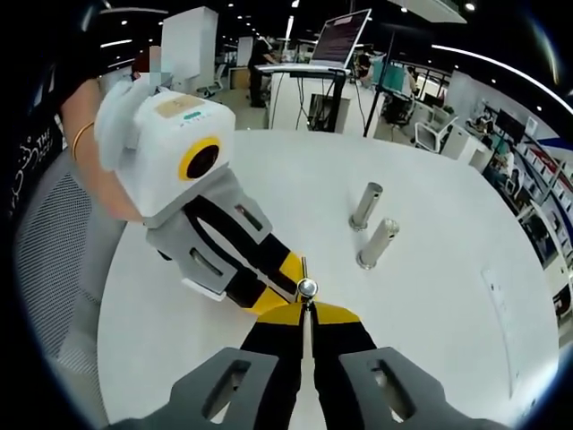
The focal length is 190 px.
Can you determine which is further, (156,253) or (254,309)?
(156,253)

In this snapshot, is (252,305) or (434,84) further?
(434,84)

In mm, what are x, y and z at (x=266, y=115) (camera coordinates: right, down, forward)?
(-505, -1627, 2634)

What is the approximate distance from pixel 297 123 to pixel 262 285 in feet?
6.152

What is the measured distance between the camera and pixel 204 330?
13.8cm

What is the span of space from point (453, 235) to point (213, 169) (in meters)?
0.374

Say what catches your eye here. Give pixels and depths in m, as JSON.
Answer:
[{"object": "cotter pin", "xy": [304, 267], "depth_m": 0.146}]

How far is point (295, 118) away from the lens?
168.9 centimetres

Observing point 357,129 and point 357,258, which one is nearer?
point 357,258

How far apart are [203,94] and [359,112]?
298.7cm

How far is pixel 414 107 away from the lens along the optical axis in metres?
2.802

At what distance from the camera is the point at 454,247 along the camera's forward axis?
0.789 ft

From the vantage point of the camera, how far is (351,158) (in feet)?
1.249

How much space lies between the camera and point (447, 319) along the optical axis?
0.158m

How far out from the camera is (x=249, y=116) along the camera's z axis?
2548 mm

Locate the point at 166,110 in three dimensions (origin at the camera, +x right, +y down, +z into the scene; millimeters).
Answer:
(-61, -50, 61)

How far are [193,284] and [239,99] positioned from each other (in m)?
4.214

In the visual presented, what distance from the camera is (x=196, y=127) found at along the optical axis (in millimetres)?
68
